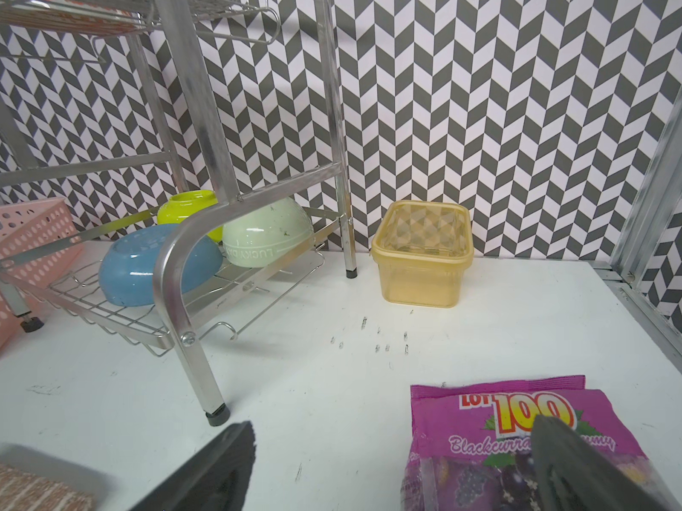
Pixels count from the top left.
For the spot at (x=602, y=435) versus the spot at (x=209, y=417), closer to the camera is the spot at (x=602, y=435).
The spot at (x=556, y=411) lies at roughly 16.4 cm from the camera.
Of the spot at (x=644, y=247) and the spot at (x=272, y=368), the camera is closer to the spot at (x=272, y=368).
The distance between the lens and the spot at (x=319, y=275) is 42.2 cm.
The spot at (x=517, y=87) has a depth from the camera of 34.7 cm.
